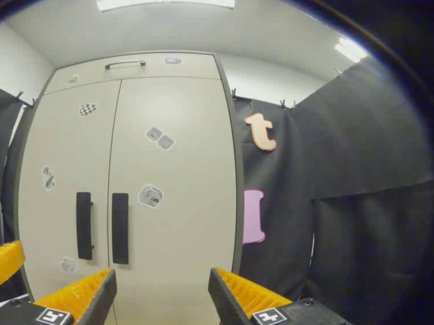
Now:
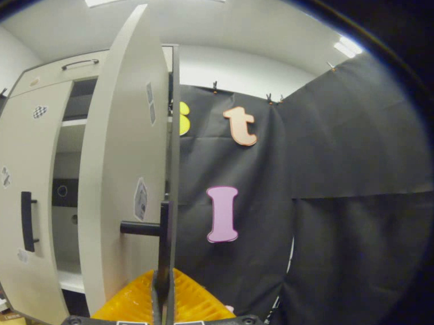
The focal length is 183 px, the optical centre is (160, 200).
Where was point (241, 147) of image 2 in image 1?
[263, 152]
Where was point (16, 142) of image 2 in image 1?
[60, 140]
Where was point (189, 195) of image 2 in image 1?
hidden
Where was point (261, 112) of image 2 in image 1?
[278, 118]
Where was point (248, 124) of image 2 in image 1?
[268, 130]
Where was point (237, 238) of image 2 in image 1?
[265, 239]
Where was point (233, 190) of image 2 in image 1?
[259, 193]
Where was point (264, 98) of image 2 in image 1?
[278, 104]
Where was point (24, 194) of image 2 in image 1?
[81, 195]
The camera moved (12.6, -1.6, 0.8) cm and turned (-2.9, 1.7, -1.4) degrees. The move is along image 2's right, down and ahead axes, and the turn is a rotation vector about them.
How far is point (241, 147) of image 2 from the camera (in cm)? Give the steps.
Match in image 1: (263, 152)
Lens distortion: too large to triangulate
Estimated depth ≈ 86.6 cm
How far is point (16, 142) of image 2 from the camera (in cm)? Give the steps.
Match in image 1: (60, 140)
Lens distortion: too large to triangulate
Estimated depth ≈ 33.7 cm
